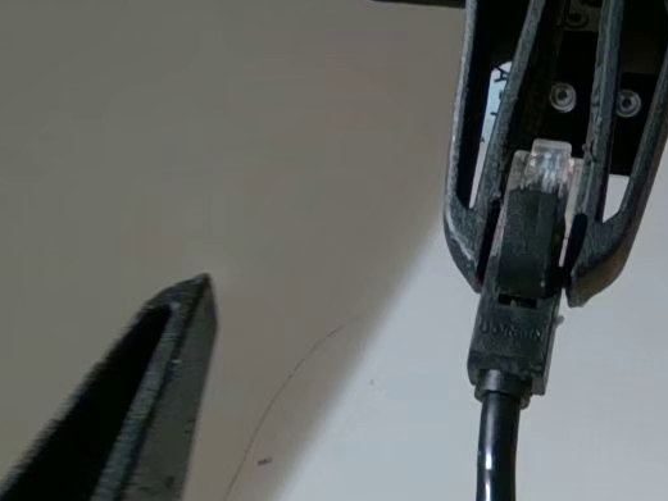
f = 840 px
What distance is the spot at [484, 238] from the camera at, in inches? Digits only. 5.7
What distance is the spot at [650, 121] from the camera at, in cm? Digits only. 15.1
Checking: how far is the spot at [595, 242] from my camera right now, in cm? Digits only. 14.3
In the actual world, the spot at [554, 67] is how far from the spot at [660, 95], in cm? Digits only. 2.2
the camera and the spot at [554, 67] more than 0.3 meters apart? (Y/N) N.
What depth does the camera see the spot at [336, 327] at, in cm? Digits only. 46.9
